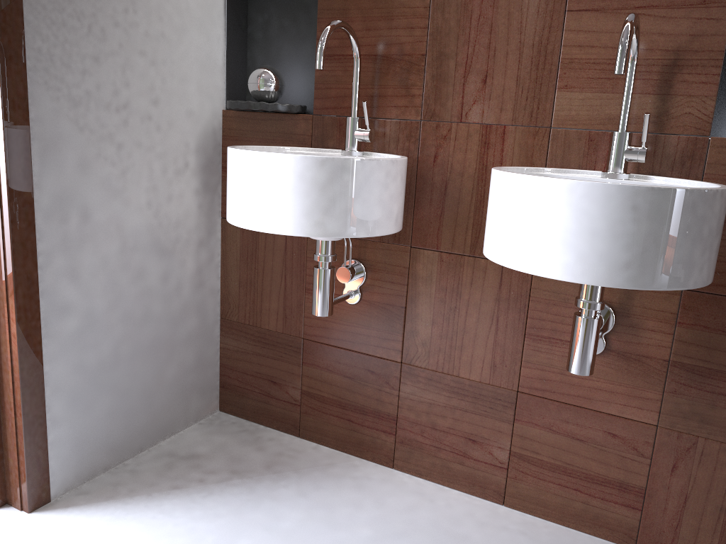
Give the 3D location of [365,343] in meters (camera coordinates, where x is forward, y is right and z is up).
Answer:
(1.73, 0.01, -0.20)

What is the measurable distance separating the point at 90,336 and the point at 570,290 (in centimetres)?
116

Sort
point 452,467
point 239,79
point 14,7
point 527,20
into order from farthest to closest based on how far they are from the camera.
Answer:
point 239,79 → point 452,467 → point 527,20 → point 14,7

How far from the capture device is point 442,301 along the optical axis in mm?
1603

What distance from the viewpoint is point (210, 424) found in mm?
1954

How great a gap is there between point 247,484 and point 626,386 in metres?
0.97

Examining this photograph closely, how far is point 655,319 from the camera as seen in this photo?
1.37m

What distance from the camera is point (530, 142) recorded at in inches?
56.4

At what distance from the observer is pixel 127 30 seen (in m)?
1.50

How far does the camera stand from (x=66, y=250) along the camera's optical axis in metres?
1.45

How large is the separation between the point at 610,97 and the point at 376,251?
67 centimetres

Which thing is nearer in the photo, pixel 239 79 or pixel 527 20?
pixel 527 20

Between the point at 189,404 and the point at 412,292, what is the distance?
0.79 meters

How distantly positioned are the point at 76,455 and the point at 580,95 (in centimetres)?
147

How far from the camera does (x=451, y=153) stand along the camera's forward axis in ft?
5.00

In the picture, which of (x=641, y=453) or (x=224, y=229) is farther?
(x=224, y=229)

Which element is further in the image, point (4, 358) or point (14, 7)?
point (4, 358)

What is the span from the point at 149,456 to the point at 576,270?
4.25 ft

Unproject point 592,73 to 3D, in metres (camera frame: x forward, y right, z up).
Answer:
(1.35, 0.49, 0.43)

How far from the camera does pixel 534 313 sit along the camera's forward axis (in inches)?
58.9

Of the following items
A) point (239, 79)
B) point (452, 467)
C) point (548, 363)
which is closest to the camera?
point (548, 363)

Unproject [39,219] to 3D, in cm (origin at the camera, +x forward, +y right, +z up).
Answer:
(138, -71, 11)

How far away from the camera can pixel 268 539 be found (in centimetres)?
143
